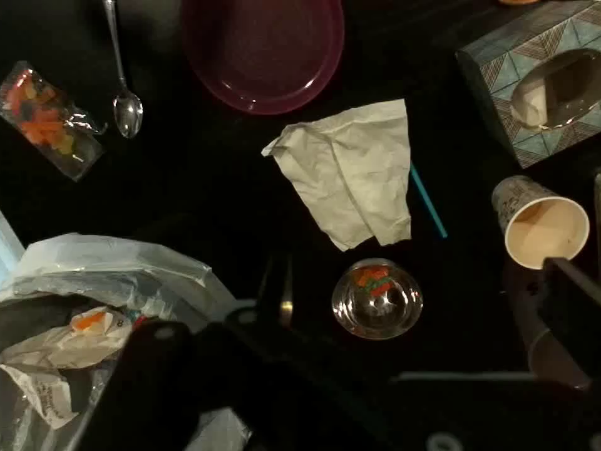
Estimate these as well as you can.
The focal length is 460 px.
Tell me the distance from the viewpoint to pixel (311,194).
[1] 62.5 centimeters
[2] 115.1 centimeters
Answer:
1
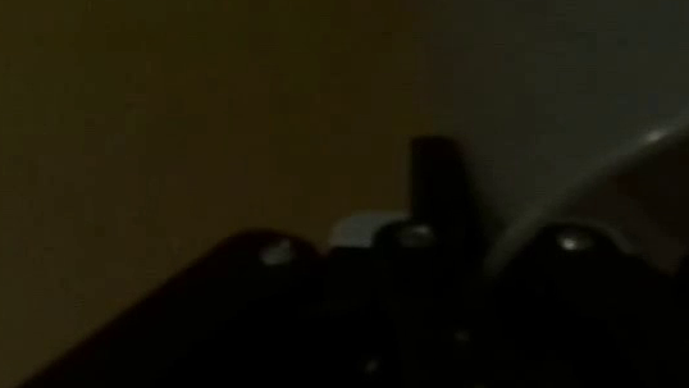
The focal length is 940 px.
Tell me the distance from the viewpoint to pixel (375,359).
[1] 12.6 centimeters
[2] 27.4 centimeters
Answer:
1
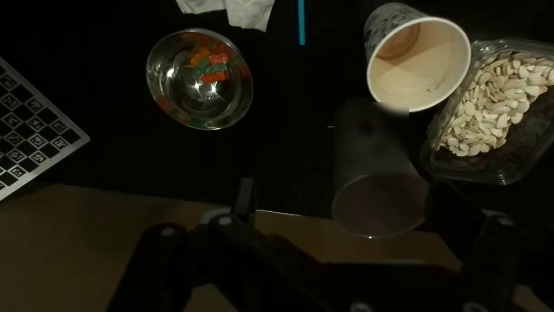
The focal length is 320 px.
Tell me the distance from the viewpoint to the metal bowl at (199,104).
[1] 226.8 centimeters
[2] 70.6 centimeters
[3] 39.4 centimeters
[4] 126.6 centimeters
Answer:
3
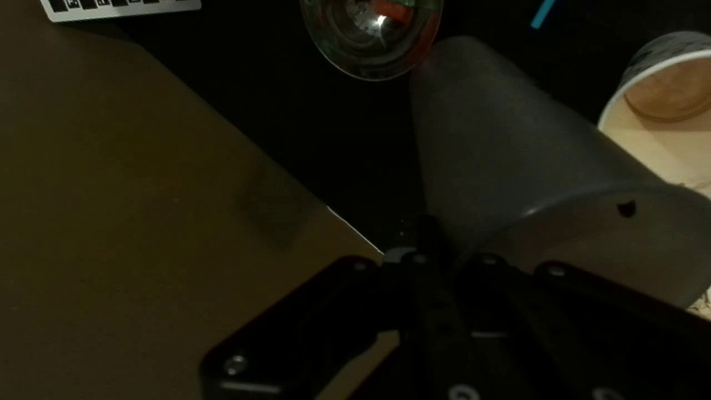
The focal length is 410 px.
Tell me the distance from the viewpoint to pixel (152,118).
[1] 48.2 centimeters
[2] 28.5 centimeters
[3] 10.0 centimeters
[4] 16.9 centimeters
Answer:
1
